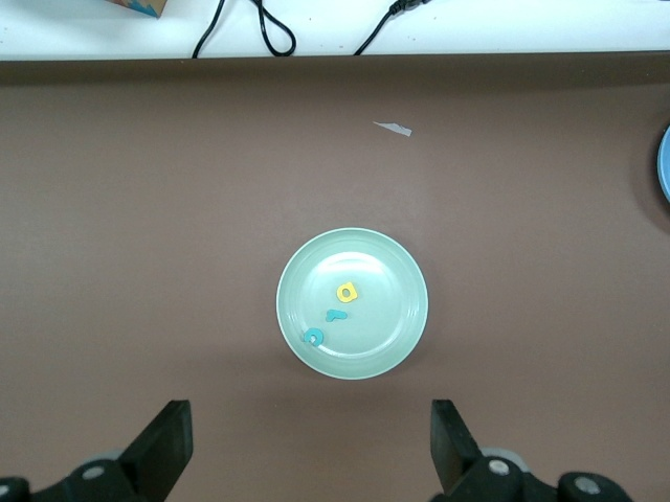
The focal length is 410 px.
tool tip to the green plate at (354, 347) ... 38.4 centimetres
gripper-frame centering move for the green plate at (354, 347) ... right 3.1 centimetres, down 9.4 centimetres
